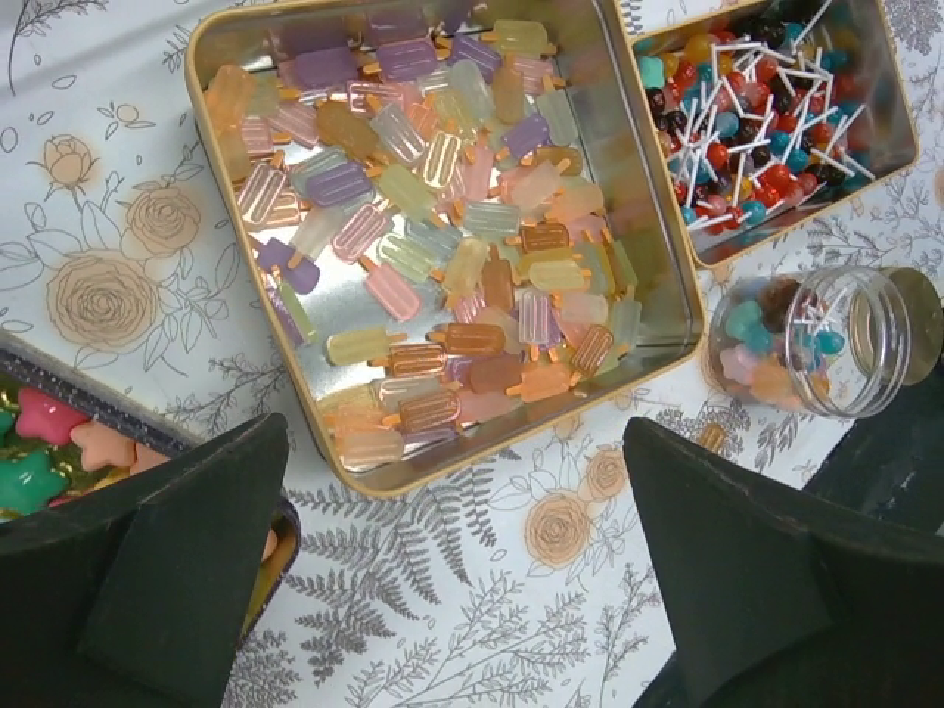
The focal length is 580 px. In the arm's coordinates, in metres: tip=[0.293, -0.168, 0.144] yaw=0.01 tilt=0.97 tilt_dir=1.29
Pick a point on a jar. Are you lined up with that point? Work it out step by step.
Jar: at (817, 339)
Where the gripper would land if lowered vertically: (358, 409)
Offset right in the image ≈ 0.242 m
Offset up in the image ≈ 0.036 m
Image right, in the arm's axes = (cos(yaw), sin(yaw)) = (cos(0.01), sin(0.01)) = (1.000, 0.010)
Image up, in the arm's axes = (-sin(yaw), cos(yaw)) = (-0.010, 1.000)
Move = offset right × image right + offset up × image up = 0.242 × (1.000, 0.010) + 0.036 × (-0.010, 1.000) = (0.242, 0.038) m
New position = tip + move = (0.293, -0.168) + (0.242, 0.038) = (0.535, -0.130) m
Length of the move = √(0.242² + 0.038²) = 0.245 m
Lined up (within 0.02 m)? 0.245 ≥ 0.02, so no
